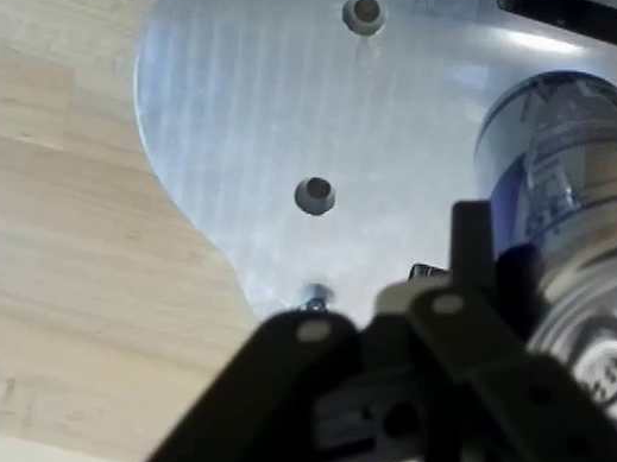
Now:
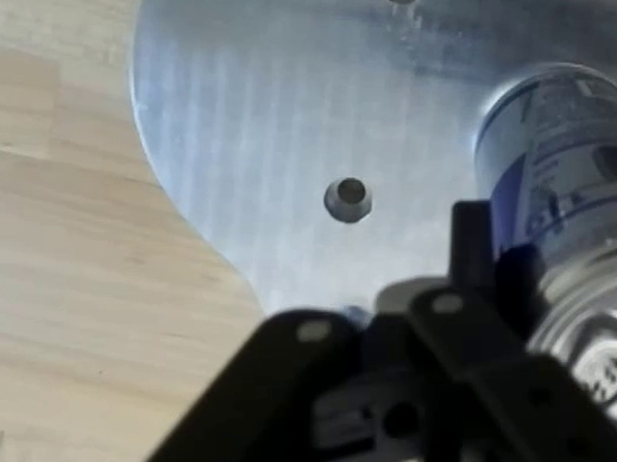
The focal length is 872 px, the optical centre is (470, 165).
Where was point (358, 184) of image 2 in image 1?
[324, 183]
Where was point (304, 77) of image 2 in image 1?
[281, 92]
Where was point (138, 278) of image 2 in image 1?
[134, 253]
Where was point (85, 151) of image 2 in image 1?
[92, 144]
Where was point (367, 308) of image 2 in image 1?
[329, 286]
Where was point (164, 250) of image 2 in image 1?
[157, 230]
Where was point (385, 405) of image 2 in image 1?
on the gripper
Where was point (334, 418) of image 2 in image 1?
on the gripper
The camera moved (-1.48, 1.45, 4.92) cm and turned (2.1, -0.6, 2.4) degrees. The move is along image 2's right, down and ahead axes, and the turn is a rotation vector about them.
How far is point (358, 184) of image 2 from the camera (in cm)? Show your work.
Match in image 1: (324, 183)
Lens distortion: small
Corrected for the turn = (324, 183) rotated by (-2.1, 0.6, -2.4) degrees = (335, 221)
Shift in y = 221 - 184 = 37 px
Pixels from centre = 221 - 165 = 56 px
Depth = (focal length * move down - pixels from centre * move ahead) / shift = (872 * 1.45 - 56 * 4.92) / 37 = (1264.4 - 275.52) / 37 = 988.88 / 37 = 26.7 cm
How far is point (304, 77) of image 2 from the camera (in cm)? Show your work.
Match in image 1: (281, 92)
Lens distortion: small
Corrected for the turn = (281, 92) rotated by (-2.1, 0.6, -2.4) degrees = (289, 132)
Shift in y = 132 - 77 = 55 px
Pixels from centre = 132 - 165 = -33 px
Depth = (focal length * move down - pixels from centre * move ahead) / shift = (872 * 1.45 - (-33) * 4.92) / 55 = (1264.4 - (-162.36)) / 55 = 1426.76 / 55 = 25.9 cm
